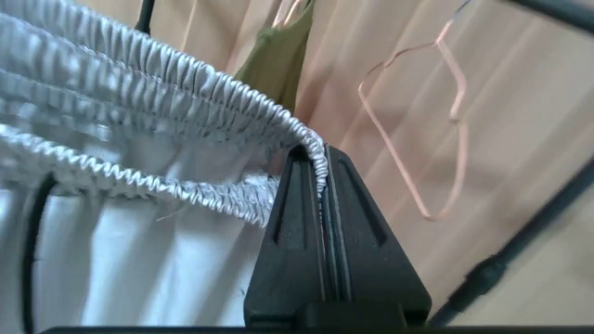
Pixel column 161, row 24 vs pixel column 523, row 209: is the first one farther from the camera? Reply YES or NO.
YES
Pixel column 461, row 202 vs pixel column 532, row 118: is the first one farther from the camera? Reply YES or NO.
YES
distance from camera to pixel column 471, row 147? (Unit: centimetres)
The distance from the camera to pixel column 471, row 147 comes out to 65.3 centimeters.
